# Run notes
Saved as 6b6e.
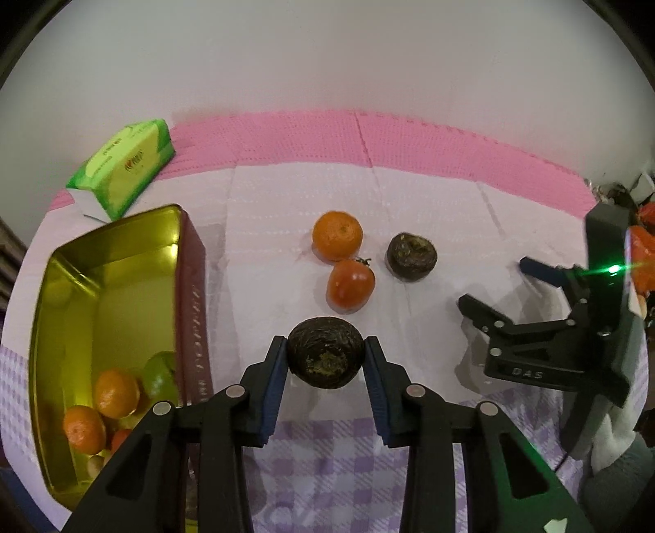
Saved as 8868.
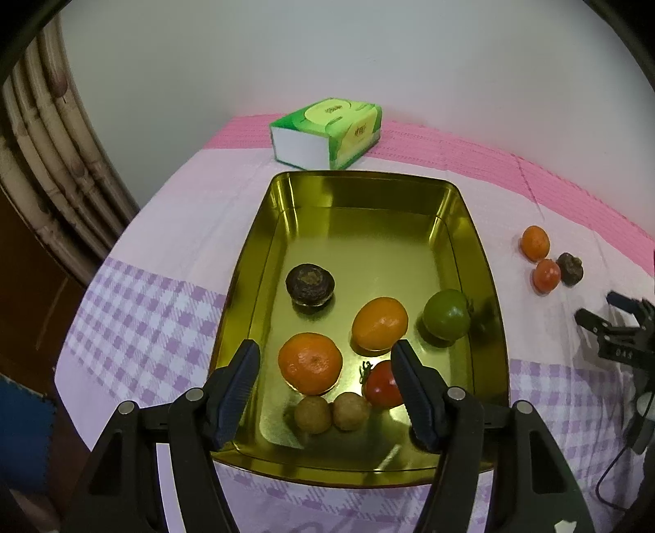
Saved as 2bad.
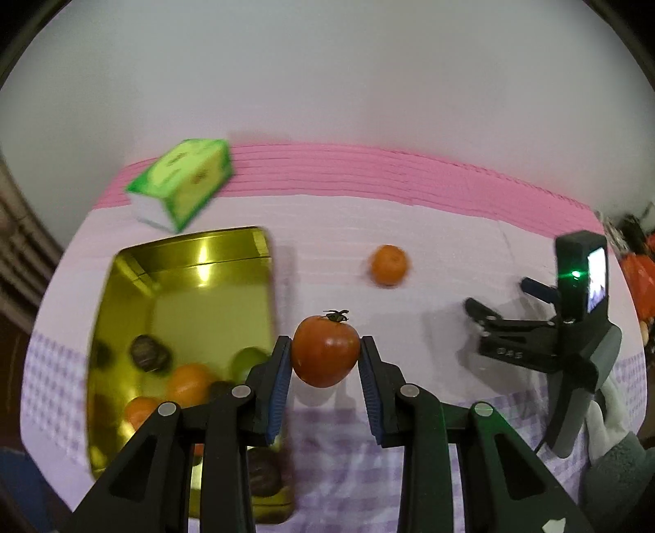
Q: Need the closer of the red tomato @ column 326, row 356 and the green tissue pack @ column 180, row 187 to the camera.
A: red tomato
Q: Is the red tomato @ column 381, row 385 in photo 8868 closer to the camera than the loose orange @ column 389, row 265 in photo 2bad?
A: Yes
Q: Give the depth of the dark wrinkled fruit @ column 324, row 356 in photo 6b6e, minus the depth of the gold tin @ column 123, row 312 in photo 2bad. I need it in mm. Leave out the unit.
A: -97
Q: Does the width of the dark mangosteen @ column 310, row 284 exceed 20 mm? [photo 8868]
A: Yes
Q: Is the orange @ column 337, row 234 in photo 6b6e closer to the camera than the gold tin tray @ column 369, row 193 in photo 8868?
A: Yes
